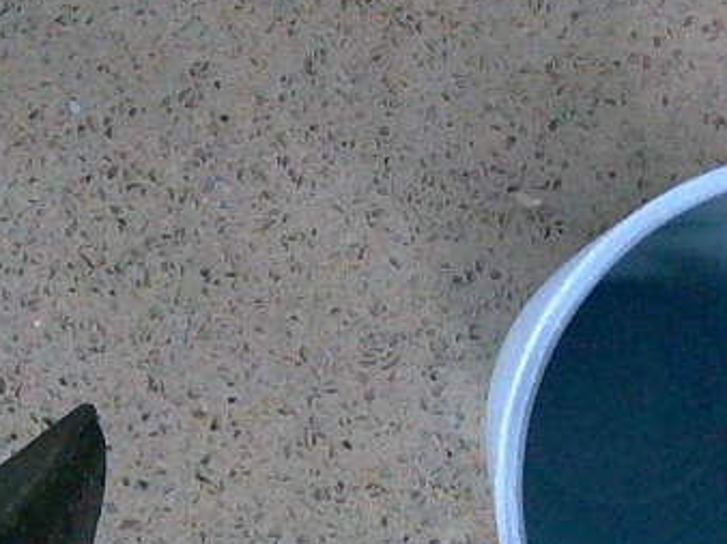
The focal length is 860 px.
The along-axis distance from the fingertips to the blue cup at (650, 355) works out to 83 millimeters.
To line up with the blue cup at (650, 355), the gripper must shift right.
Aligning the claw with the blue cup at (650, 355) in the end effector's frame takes 56 millimeters to the right and 49 millimeters down.
